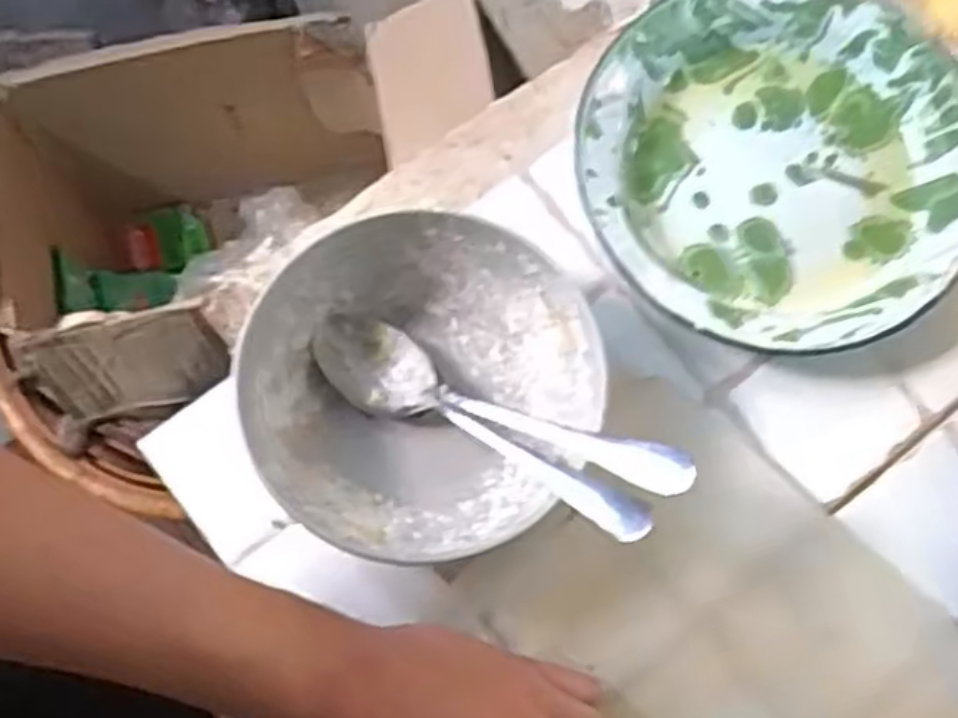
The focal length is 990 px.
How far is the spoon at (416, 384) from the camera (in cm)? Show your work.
Edge pixels: (313, 337), (679, 495)
Physical size across the line of sight ≈ 18.8 cm
Size in the image = √((679 − 313)² + (495 − 337)²) = 399 px
Distance from the camera = focal length × physical size ÷ size in the image = 990 × 18.8 ÷ 399 = 46.6 cm
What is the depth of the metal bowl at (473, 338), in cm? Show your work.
Edge pixels: (233, 382), (607, 382)
Physical size across the line of sight ≈ 18.2 cm
Size in the image = 607 − 233 = 374 px
Distance from the camera = focal length × physical size ÷ size in the image = 990 × 18.2 ÷ 374 = 48.2 cm
